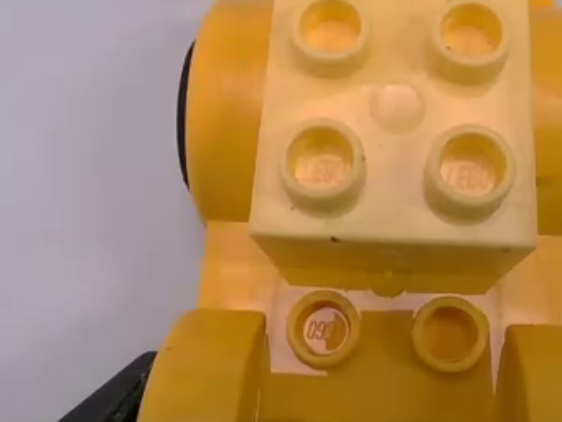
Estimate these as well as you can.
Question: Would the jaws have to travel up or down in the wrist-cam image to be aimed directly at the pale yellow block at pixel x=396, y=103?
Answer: In the camera picture, the jaws need to travel toward the pale yellow block at pixel x=396, y=103 by going up.

